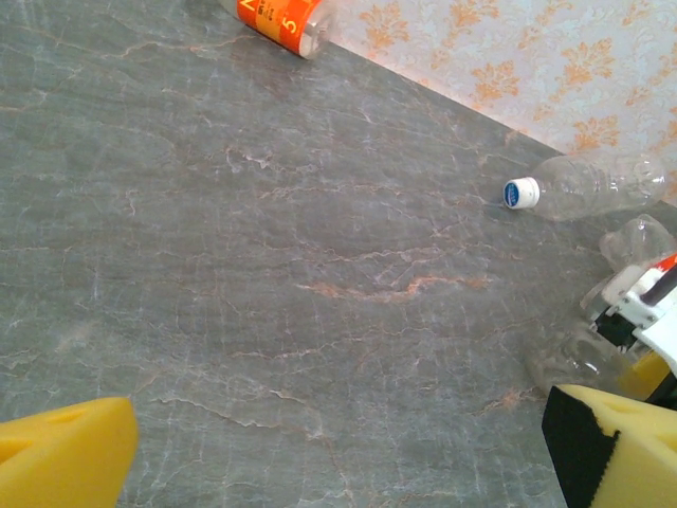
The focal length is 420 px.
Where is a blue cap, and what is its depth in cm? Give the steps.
Location: (520, 193)
Opposite edges: (522, 178), (522, 207)
Apparent size = 207 - 178 = 29 px
True size ≈ 2.9 cm
Distance = focal length × true size / apparent size = 420 × 2.9 / 29 = 42.0 cm
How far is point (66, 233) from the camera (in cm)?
27.1
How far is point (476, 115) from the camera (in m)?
0.499
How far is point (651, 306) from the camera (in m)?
0.234
